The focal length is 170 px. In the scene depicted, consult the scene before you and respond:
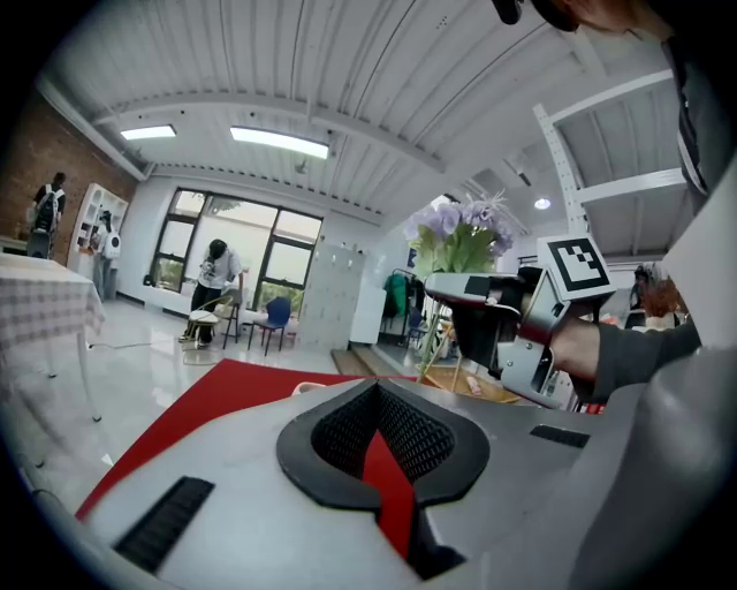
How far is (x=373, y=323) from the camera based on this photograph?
3.033 meters

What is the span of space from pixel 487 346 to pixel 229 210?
4333mm

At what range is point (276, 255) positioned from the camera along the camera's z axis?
311.5 centimetres

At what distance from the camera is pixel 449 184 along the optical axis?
1928mm

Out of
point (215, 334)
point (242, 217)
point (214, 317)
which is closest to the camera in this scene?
point (214, 317)

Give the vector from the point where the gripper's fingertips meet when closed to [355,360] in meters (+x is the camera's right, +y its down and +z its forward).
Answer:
(-0.261, 0.910, 2.333)

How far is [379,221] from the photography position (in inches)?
139.35

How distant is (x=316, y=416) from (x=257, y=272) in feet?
11.955

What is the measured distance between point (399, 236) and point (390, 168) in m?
1.732

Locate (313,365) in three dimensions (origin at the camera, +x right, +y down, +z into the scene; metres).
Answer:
(-0.774, 0.945, 2.134)

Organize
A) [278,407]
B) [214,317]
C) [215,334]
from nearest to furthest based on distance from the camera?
[278,407]
[214,317]
[215,334]

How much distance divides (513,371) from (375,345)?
3082mm

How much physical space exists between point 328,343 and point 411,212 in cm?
263.1

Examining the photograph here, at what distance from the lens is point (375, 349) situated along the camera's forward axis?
283.3 cm

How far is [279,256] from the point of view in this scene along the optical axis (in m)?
3.132

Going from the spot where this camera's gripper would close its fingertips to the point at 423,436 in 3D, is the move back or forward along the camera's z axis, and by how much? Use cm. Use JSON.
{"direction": "back", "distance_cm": 3.7}

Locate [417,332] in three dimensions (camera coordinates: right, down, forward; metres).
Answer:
(0.861, 0.736, 3.245)

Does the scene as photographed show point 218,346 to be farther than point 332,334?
No

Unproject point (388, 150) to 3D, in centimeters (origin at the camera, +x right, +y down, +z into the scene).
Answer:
(17.7, -159.7, 160.5)

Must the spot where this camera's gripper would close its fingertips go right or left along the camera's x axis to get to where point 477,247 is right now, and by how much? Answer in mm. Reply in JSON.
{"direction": "right", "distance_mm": 126}

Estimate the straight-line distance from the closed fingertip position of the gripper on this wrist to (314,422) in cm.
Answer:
5.3

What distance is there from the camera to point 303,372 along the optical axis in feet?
1.447

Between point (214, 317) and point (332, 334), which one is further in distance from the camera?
point (332, 334)

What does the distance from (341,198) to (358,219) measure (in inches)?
21.56

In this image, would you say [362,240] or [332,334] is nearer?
[332,334]

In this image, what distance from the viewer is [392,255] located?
3720 mm

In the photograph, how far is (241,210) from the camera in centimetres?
282.6
